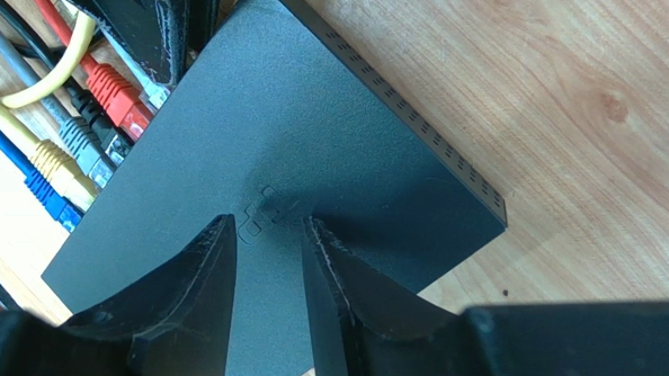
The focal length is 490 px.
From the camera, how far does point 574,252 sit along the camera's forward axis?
0.521 feet

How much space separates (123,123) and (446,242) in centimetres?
12.0

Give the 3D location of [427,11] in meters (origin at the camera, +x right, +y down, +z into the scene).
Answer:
(0.028, -0.053, 0.149)

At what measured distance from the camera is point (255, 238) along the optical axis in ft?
0.518

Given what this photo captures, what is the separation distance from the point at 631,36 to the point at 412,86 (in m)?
0.058

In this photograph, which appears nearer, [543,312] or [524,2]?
[543,312]

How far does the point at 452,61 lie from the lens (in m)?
0.151

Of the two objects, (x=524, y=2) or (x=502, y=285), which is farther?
(x=502, y=285)

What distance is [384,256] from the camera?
0.484 ft

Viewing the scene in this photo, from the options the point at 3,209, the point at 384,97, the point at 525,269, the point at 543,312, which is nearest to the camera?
the point at 543,312

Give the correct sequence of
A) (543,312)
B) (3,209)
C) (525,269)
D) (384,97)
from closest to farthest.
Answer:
1. (543,312)
2. (384,97)
3. (525,269)
4. (3,209)

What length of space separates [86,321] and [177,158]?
9.4 cm

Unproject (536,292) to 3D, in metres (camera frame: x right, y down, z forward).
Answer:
(0.064, 0.033, 0.166)

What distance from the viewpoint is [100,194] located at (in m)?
0.172

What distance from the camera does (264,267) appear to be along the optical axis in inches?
6.32

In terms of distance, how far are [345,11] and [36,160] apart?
14.1 centimetres

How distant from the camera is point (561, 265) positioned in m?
0.161

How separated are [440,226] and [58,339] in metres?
0.115

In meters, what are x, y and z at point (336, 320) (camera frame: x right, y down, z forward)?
(0.000, 0.022, 0.084)

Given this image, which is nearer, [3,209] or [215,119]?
[215,119]

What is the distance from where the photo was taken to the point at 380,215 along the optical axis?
0.144 meters

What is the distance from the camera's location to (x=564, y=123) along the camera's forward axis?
0.487 ft
